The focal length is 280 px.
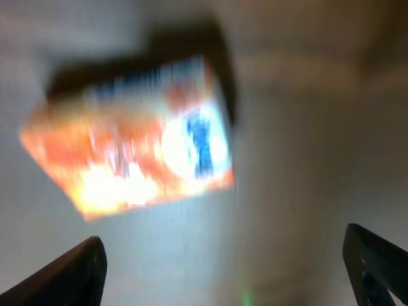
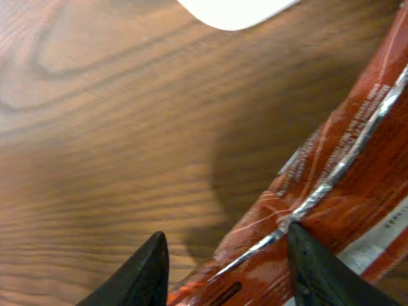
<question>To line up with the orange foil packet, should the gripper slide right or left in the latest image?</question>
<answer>right</answer>
